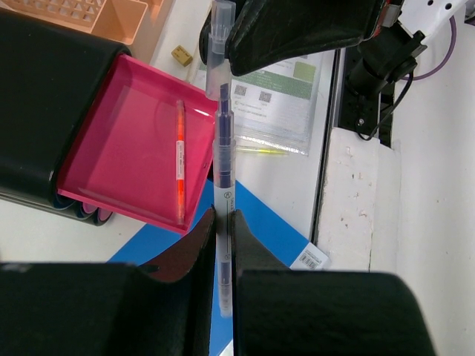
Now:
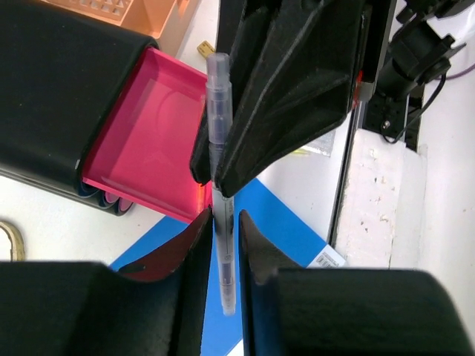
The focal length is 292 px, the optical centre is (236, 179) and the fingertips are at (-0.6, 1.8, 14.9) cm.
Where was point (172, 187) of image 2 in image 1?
[151, 194]
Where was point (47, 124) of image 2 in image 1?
[17, 136]
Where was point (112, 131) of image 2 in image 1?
[87, 140]
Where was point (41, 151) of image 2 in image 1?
[12, 164]
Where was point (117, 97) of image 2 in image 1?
[90, 105]
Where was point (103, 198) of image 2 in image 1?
[81, 209]
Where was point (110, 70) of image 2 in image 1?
[82, 78]
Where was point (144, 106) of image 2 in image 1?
[119, 113]
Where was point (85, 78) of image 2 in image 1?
[56, 87]
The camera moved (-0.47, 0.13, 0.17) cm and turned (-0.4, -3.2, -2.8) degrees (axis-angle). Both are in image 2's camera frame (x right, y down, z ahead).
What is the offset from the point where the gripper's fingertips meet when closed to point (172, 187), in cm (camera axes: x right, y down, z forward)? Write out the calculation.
In image 1: (151, 194)
Lens distortion: small
Corrected for the turn = (151, 194) rotated by (0.4, 3.2, 2.8) degrees = (168, 188)
Parallax in x = 168 - 172 = -4 px, too small to triangulate
Depth ~ 33.6 cm
Right of the camera = (x - centre x) * depth / focal length = (172 - 236) * 33.6 / 292 = -7.4 cm
Down from the camera = (y - centre y) * depth / focal length = (187 - 179) * 33.6 / 292 = 0.9 cm
From the fingertips = (right, down, depth) - fingertips = (-7.4, 0.9, 33.6) - (-0.6, 1.8, 14.9) = (-6.8, -0.9, 18.7) cm
If I closed now, would that point be between the fingertips? no
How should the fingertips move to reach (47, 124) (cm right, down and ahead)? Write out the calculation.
In image 1: (17, 136)
Lens distortion: small
Corrected for the turn = (17, 136) rotated by (0.4, 3.2, 2.8) degrees = (44, 126)
Parallax in x = 44 - 47 = -3 px, too small to triangulate
Depth ~ 27.7 cm
Right of the camera ~ -18.2 cm
Down from the camera ~ -5.4 cm
From the fingertips = (right, down, depth) - fingertips = (-18.2, -5.4, 27.7) - (-0.6, 1.8, 14.9) = (-17.6, -7.2, 12.8) cm
If I closed now, would that point be between the fingertips? no
